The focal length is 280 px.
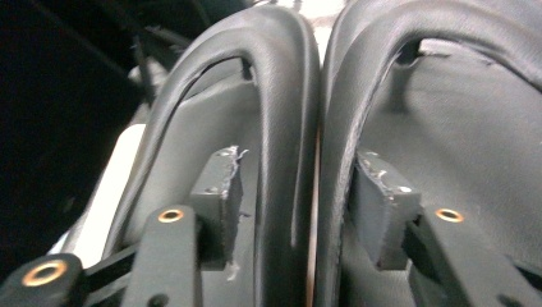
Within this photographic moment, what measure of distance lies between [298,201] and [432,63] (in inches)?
4.30

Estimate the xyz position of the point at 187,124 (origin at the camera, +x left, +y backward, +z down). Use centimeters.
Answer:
(5.4, -18.1, -1.9)

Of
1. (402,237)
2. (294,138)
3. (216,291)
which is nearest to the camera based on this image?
(402,237)

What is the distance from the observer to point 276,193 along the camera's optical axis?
11.7 cm

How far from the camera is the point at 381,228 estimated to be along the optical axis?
74mm

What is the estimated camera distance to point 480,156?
0.133 meters

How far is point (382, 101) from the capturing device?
152mm

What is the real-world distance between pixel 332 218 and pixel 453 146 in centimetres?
9.1

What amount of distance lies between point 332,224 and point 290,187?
0.034 meters

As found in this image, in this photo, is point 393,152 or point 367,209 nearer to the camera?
point 367,209

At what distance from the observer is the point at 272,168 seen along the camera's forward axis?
11.7cm

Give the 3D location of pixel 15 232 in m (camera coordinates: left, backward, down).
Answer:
(0.697, -0.756, 0.216)

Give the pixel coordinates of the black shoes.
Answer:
(301,96)

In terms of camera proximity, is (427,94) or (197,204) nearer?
(197,204)

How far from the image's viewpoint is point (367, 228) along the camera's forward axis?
81 mm

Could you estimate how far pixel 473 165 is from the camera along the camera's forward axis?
133 mm

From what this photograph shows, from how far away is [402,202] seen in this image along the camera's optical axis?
0.230 ft

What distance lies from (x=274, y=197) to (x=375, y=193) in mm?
49
